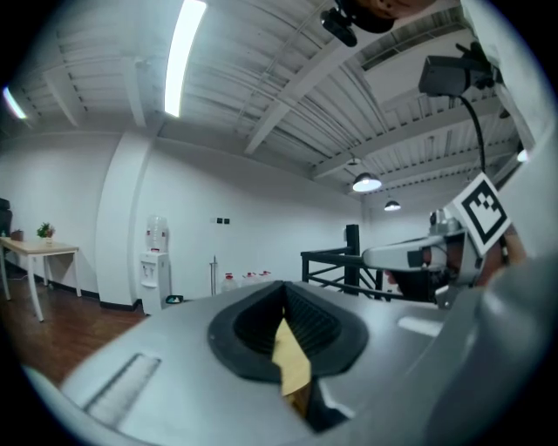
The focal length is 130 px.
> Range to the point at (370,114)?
It's about 1.48 metres away.
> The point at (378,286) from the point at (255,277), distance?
Roughly 2.81 metres in a straight line.
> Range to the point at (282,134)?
Around 2.10 metres.
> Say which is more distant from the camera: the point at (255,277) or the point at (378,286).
The point at (378,286) is further.
